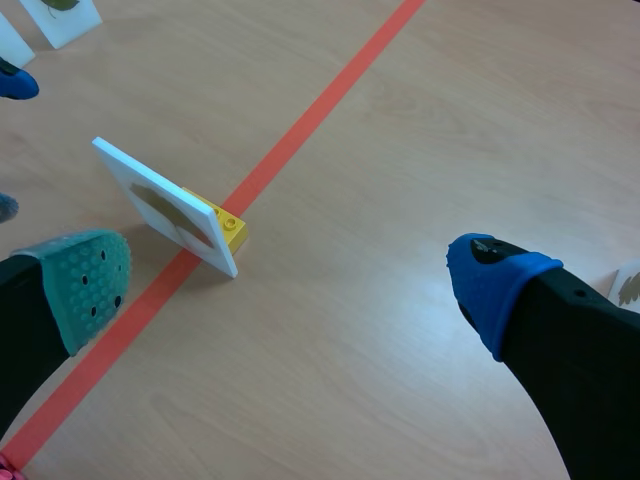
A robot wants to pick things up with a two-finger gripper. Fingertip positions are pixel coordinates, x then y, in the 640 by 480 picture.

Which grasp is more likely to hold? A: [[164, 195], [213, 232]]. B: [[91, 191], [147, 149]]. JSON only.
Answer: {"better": "B", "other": "too_narrow"}

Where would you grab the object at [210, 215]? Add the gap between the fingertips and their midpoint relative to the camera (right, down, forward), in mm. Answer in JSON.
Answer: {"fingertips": [[113, 212], [208, 182]], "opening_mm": 63, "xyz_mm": [-109, -27, 258]}

